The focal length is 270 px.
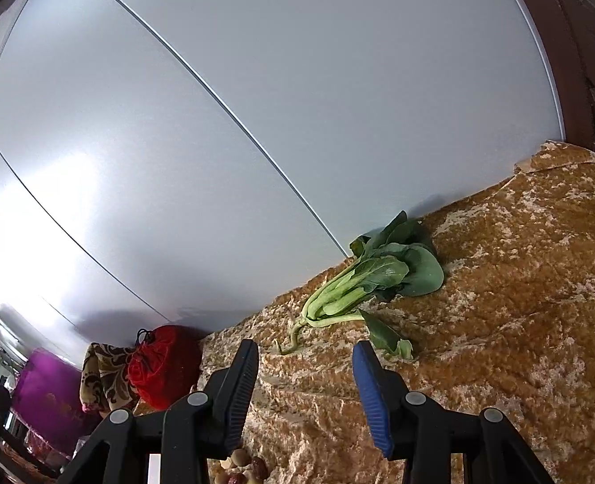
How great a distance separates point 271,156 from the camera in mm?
307

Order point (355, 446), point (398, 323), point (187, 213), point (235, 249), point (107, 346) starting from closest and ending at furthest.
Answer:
point (355, 446) < point (398, 323) < point (187, 213) < point (235, 249) < point (107, 346)

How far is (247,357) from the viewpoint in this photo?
3.87 inches

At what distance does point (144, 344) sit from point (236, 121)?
1.371ft

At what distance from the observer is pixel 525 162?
0.831ft

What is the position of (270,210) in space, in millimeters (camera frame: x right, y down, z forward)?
(-34, -41, 351)

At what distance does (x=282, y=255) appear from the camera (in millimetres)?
395

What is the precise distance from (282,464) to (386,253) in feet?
0.88

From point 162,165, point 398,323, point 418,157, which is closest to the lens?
point 398,323

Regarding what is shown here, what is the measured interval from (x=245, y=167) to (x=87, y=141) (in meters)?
0.25

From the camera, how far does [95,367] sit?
1.580 feet

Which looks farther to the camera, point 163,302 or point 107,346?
point 107,346

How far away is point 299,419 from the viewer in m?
0.26

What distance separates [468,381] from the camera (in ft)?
0.58

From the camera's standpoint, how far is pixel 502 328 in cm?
18.1

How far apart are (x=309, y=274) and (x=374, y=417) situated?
0.34 meters

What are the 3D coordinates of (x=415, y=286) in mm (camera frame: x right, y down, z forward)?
(127, 45, 273)

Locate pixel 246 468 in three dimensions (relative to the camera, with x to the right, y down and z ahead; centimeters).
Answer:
(-6.6, 27.5, 24.6)

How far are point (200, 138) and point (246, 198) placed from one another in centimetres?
9.7

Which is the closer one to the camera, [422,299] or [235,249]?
[422,299]

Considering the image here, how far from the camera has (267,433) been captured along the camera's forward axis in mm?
274

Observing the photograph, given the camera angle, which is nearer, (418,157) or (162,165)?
(418,157)

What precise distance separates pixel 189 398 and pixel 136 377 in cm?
49.2
